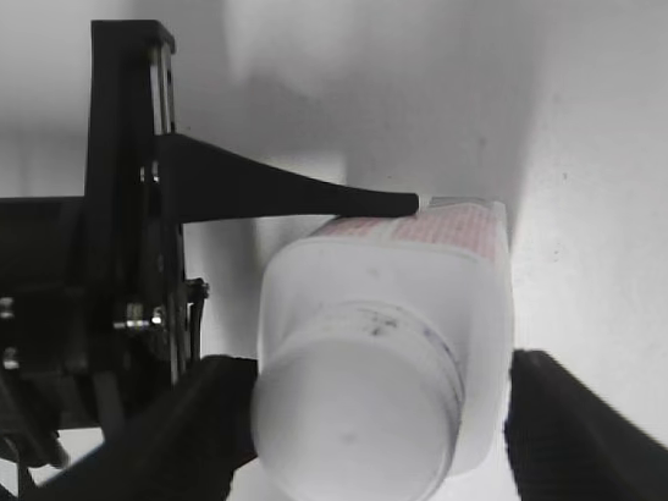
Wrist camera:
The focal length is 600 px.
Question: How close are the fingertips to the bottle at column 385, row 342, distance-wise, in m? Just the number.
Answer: 0.020

